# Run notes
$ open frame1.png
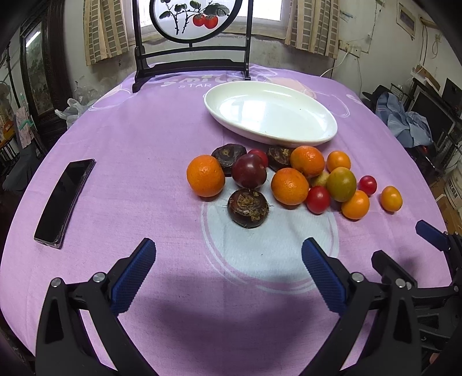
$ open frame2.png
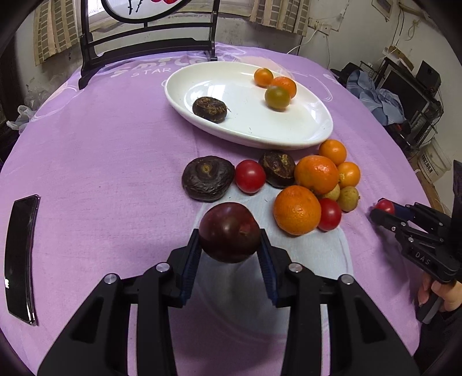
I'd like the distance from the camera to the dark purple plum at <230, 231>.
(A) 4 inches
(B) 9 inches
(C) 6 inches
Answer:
(A) 4 inches
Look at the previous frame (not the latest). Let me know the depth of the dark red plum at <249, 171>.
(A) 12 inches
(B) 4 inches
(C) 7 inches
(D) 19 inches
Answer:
(C) 7 inches
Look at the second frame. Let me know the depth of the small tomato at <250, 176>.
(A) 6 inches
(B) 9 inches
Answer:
(A) 6 inches
